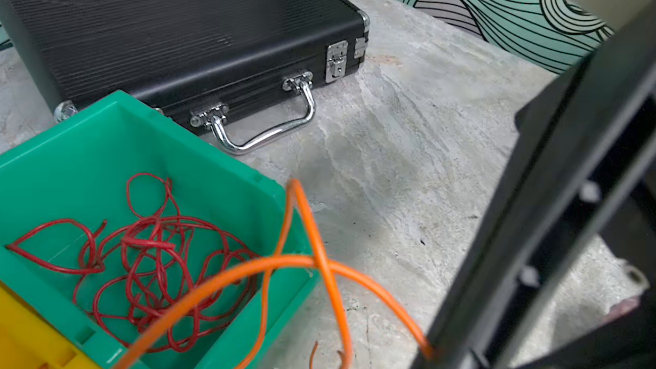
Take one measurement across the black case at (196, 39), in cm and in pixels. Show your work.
True size ≈ 29.6 cm
Edge pixels: (26, 66), (364, 14)
Size in the image = √((364 - 26)² + (66 - 14)²) = 342 px
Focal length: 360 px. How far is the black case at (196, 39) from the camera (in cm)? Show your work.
Depth = focal length · true size / size in the image = 360 · 29.6 / 342 = 31.2 cm
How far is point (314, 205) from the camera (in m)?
0.316
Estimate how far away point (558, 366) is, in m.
0.069
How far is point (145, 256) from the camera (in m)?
0.246
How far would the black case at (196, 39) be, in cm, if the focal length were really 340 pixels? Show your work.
Depth = focal length · true size / size in the image = 340 · 29.6 / 342 = 29.4 cm
